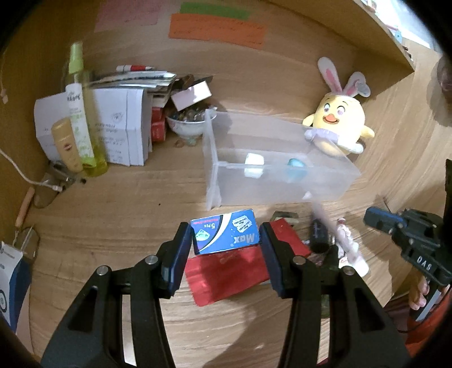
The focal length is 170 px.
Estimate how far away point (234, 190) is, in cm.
21.6
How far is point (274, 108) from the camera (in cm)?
43.0
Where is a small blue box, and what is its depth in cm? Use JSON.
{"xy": [233, 230], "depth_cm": 11.4}
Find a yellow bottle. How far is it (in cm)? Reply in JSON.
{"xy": [91, 151], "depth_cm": 20.7}
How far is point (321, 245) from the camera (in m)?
0.189
